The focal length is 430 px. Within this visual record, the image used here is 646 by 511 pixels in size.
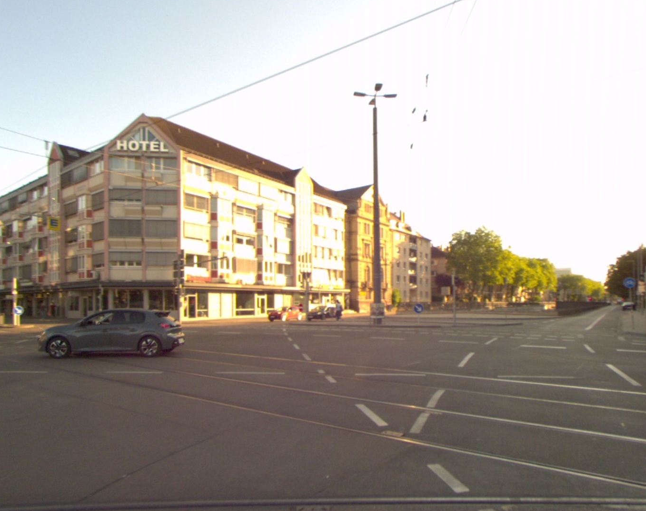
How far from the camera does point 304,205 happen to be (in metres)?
58.4

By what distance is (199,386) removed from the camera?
8700 millimetres

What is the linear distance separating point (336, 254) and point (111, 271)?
3043 cm

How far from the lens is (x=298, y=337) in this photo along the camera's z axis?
1947cm

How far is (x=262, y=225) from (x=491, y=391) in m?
45.8

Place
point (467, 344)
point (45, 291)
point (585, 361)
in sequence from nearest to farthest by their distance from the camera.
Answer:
point (585, 361) → point (467, 344) → point (45, 291)

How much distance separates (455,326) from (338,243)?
1589 inches

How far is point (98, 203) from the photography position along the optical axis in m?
43.9

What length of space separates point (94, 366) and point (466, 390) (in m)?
9.58

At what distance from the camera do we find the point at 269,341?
18044 mm

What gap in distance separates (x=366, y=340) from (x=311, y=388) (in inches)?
381

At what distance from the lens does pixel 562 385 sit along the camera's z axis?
829cm

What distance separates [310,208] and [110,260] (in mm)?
26465

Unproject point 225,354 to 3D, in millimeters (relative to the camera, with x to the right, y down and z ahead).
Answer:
(-3122, 3227, 13790)

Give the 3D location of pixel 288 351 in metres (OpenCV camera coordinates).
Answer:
(-1.16, 3.25, 14.32)

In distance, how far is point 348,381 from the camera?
8.99 m

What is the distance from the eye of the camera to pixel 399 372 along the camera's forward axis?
9904 mm

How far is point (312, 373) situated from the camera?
33.8 ft

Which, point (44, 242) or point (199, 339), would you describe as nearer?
point (199, 339)

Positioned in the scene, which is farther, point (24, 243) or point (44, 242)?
point (24, 243)

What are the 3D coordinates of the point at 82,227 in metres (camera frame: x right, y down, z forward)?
(-24.34, -2.61, 45.55)

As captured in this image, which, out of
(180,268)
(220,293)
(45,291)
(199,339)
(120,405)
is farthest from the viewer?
(45,291)

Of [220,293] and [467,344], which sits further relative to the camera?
[220,293]
